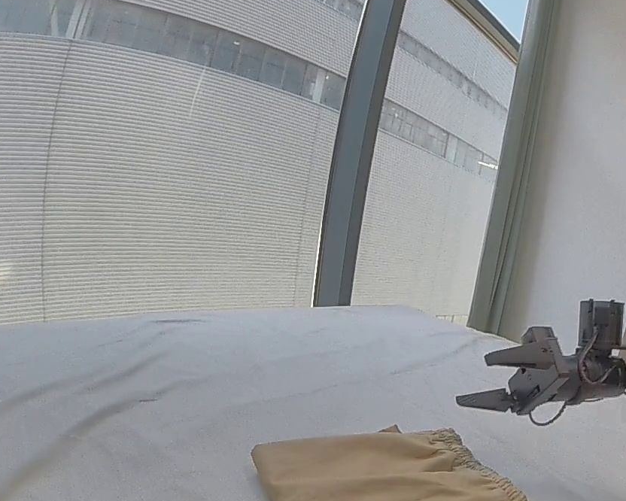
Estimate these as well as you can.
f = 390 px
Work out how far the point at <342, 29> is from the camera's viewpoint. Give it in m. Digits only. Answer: 1.62
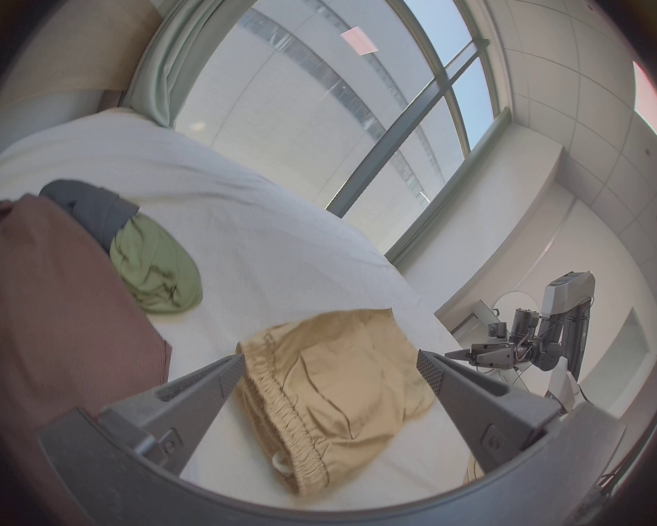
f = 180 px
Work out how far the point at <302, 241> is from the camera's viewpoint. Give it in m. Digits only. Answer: 0.57
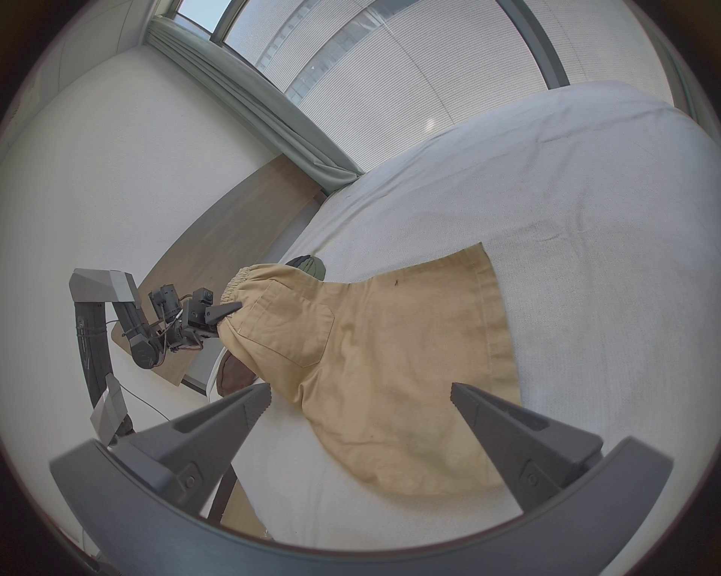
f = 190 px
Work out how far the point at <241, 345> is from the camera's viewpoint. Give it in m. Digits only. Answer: 0.25
